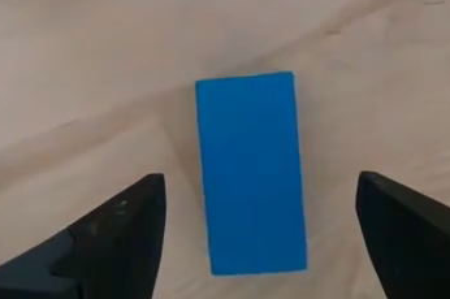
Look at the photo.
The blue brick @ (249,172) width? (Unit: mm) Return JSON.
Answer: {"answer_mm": 28}
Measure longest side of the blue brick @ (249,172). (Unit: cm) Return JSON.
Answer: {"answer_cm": 5.7}
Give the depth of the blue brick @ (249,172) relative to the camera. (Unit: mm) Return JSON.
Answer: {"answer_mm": 121}
